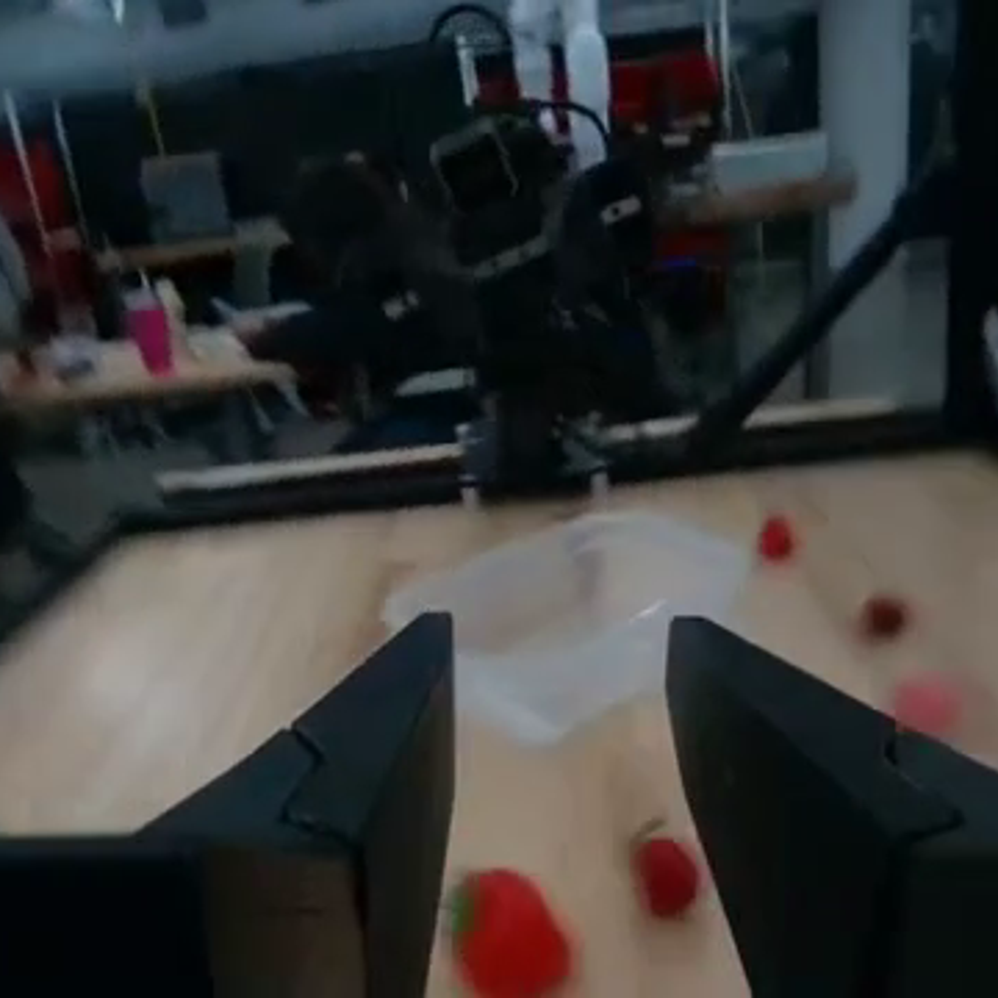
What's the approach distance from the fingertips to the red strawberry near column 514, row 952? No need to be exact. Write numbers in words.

One hundred twenty-five millimetres

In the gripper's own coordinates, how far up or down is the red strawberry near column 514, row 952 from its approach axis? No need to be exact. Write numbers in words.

Down: one hundred seventy-eight millimetres

